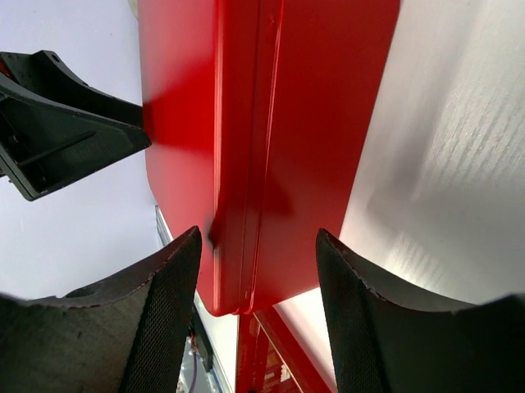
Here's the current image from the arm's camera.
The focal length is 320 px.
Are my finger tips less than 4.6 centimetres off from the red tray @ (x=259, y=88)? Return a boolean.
false
